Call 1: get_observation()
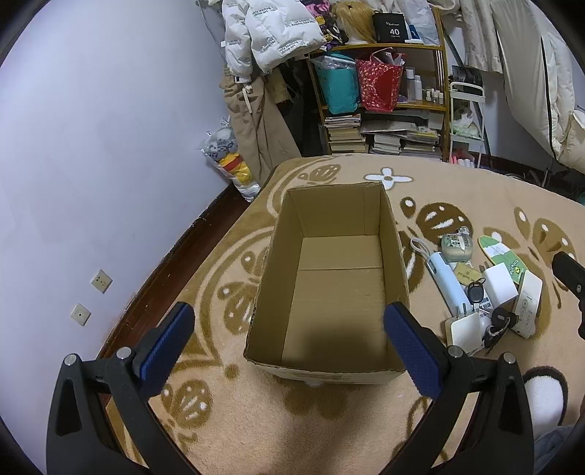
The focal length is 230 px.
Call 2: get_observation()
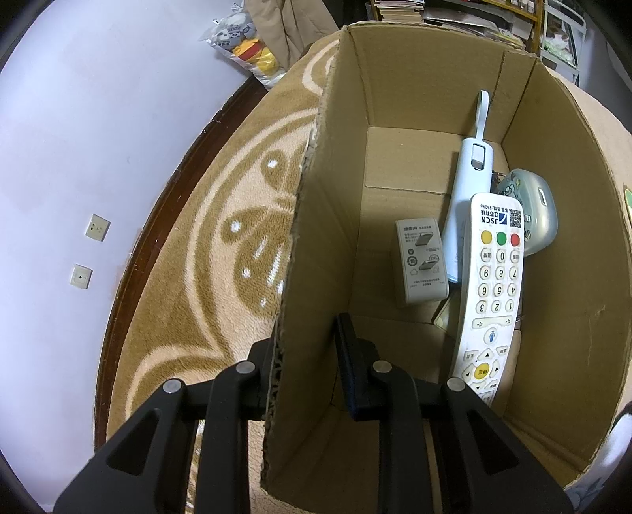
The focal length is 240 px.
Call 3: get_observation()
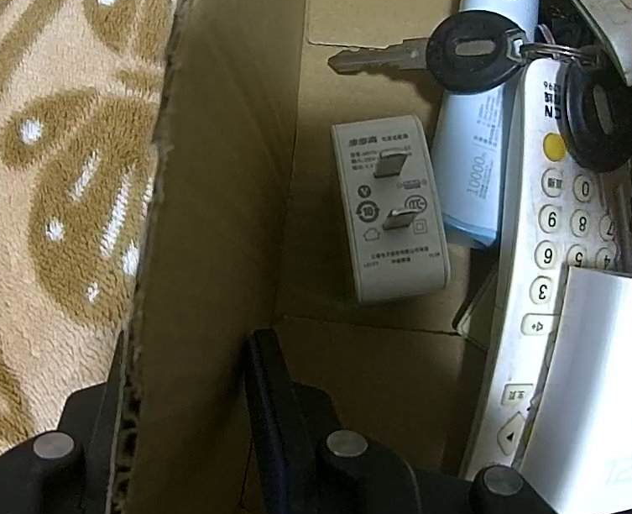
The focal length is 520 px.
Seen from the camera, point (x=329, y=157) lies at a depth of seventeen centimetres.
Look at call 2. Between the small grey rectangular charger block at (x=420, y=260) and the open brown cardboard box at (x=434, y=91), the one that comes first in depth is the small grey rectangular charger block.
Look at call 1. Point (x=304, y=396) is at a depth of twenty-two centimetres.
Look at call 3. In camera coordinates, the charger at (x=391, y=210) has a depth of twelve centimetres.
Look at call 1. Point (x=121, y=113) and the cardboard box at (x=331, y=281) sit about one hundred nine centimetres from each other.
